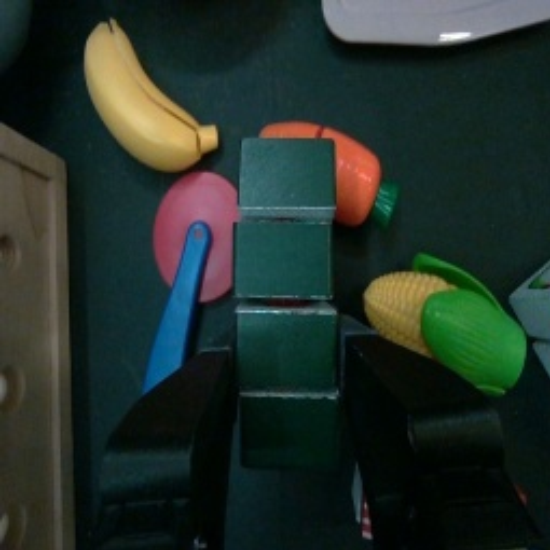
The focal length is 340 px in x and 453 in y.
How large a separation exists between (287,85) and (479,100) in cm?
11.5

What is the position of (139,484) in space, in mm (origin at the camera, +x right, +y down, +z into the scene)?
(-29, 33, 69)

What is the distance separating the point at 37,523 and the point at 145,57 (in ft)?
0.70

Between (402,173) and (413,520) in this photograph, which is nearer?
(413,520)

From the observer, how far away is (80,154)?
21.4cm

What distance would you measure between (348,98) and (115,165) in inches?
5.89

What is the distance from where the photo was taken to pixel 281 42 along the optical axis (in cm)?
20.9

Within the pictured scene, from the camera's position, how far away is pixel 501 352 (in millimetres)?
150

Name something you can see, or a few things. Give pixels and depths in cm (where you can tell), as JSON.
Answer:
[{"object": "corn cob", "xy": [415, 307], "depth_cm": 16.3}, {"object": "blue handle", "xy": [193, 238], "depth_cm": 19.2}, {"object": "green sushi roll", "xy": [287, 292]}, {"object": "orange carrot-like toy", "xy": [346, 169], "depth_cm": 17.4}, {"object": "wooden box", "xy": [39, 324], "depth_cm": 18.7}, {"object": "worktop", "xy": [130, 303], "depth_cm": 20.8}]

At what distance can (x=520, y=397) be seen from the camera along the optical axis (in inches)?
7.64

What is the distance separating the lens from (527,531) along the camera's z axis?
0.06 m

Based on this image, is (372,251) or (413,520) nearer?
(413,520)

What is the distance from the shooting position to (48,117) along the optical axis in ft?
0.71

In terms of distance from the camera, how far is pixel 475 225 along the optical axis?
0.650 ft

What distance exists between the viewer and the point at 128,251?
20.9 cm

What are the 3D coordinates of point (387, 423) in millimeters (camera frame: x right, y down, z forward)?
(29, 29, 88)

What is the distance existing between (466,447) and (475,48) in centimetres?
20.0
